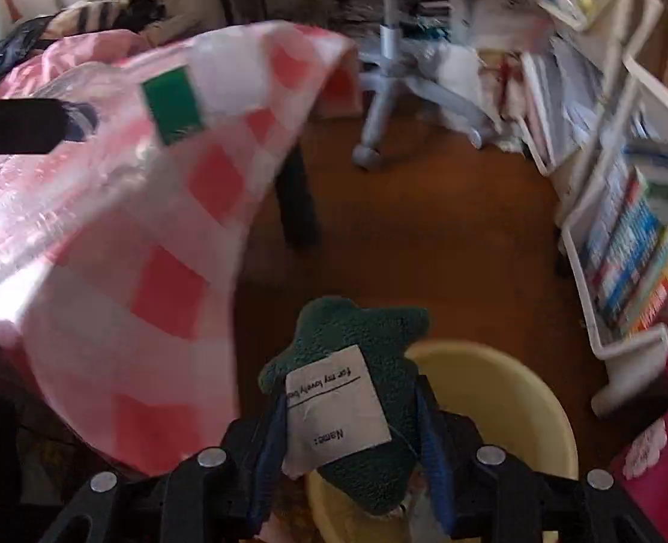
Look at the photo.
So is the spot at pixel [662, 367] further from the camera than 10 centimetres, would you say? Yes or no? Yes
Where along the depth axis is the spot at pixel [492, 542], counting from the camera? About 4.7 centimetres
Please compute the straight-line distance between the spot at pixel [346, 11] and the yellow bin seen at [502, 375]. About 152.4 centimetres
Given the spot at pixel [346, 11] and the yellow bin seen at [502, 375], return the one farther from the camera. The spot at pixel [346, 11]
